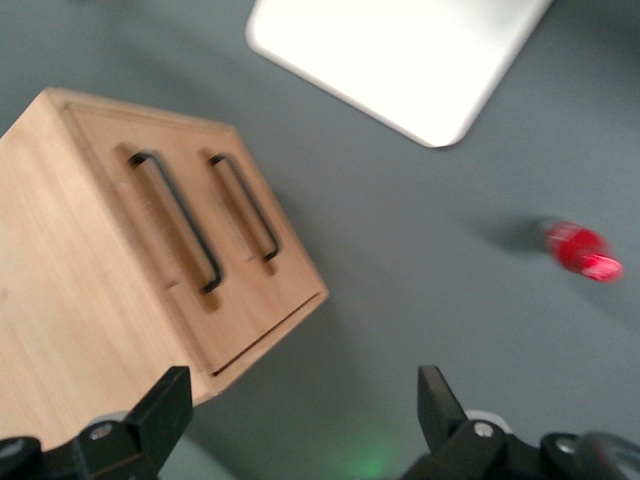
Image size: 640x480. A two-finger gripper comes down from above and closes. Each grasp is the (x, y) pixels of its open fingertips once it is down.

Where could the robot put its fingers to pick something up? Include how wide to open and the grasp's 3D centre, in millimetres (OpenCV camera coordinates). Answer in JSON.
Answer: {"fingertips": [[557, 267], [631, 257]], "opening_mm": 74, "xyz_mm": [311, 25, 442]}

